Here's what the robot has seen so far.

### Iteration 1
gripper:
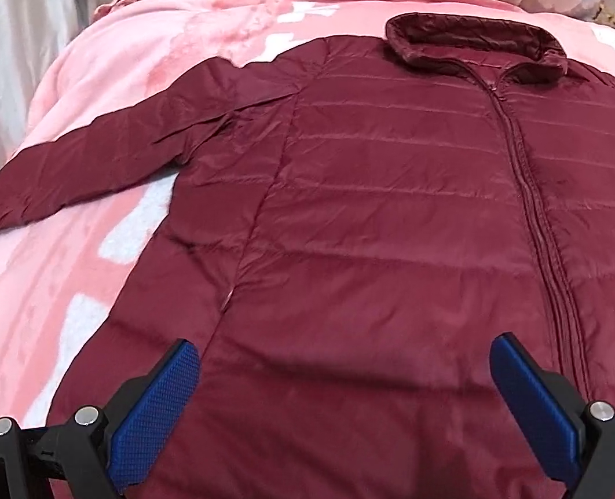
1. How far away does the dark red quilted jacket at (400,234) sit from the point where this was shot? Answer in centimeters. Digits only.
18.8
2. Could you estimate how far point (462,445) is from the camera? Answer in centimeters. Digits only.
11.0
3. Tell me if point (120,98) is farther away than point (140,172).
Yes.

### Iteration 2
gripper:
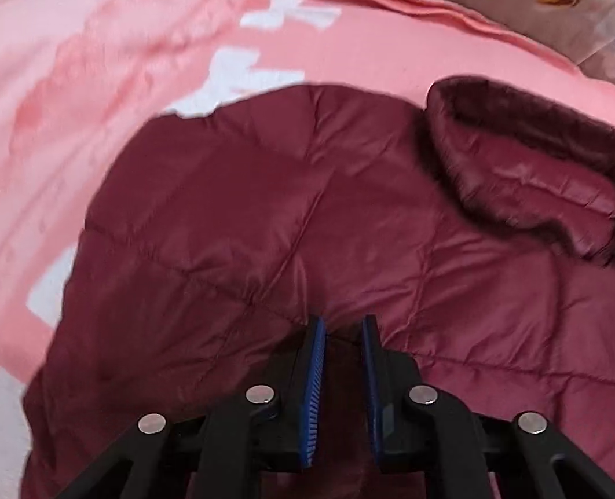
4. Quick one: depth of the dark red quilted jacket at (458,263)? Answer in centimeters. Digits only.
16.3
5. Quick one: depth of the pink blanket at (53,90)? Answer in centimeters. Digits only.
20.8
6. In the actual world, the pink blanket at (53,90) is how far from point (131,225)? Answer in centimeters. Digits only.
17.8
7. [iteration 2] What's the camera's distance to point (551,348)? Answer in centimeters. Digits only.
13.8
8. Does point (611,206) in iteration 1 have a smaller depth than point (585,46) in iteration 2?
Yes.

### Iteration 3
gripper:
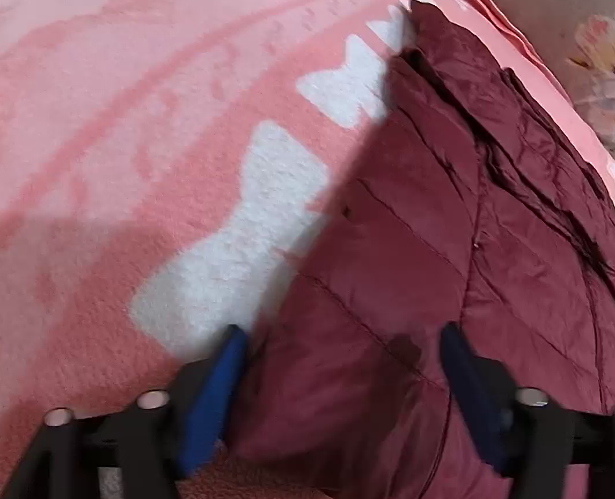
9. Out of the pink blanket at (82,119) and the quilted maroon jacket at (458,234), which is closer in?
pink blanket
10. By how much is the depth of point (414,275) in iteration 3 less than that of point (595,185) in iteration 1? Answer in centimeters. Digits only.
4.7
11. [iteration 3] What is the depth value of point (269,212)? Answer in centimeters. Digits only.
15.0
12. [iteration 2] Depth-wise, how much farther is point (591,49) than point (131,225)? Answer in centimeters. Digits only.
15.1
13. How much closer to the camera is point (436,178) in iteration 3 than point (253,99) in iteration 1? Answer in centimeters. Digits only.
12.8
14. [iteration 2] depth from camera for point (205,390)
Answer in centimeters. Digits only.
12.0
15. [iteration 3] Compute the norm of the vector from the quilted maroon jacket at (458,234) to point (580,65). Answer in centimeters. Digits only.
64.8
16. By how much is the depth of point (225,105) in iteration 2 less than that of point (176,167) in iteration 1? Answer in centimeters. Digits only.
7.1
